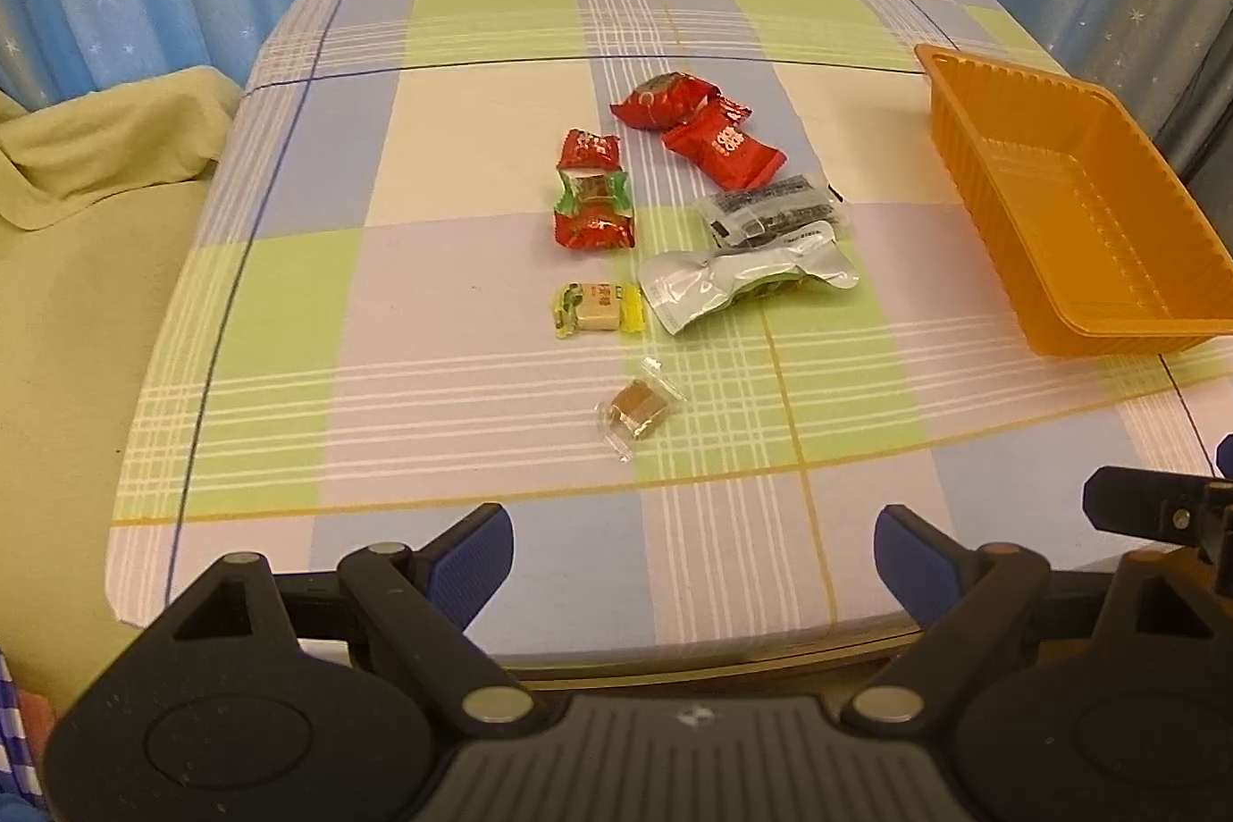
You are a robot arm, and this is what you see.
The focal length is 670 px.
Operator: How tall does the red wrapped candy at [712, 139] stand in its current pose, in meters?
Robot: 0.029
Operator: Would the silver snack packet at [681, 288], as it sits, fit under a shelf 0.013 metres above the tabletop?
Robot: Nope.
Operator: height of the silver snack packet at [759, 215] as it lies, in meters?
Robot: 0.021
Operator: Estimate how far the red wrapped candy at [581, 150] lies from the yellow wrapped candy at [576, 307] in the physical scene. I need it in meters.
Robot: 0.122
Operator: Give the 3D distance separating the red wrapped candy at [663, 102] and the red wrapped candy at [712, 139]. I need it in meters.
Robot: 0.044
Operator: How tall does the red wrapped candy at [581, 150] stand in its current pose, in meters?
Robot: 0.016
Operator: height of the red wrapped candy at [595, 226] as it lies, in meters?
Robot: 0.018
